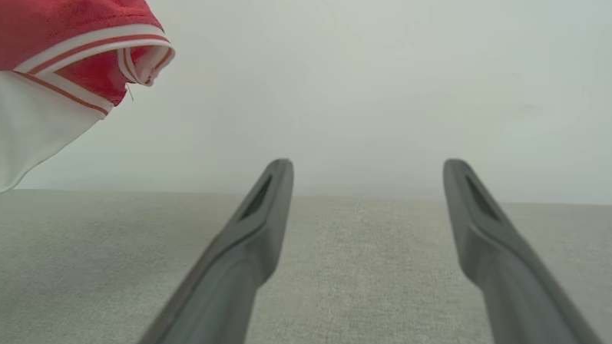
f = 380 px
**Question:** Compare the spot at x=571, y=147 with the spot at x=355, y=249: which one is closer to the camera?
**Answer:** The spot at x=355, y=249 is closer.

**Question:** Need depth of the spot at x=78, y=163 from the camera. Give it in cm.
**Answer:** Approximately 81.9cm.

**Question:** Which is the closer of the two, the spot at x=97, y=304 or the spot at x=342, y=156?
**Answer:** The spot at x=97, y=304 is nearer.

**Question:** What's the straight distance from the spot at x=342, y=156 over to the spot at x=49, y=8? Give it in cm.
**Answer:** approx 46.8cm

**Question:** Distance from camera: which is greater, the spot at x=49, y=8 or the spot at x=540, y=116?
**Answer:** The spot at x=540, y=116 is the more distant one.

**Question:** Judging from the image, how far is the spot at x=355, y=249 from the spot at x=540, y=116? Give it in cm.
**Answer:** It's about 39.1cm.

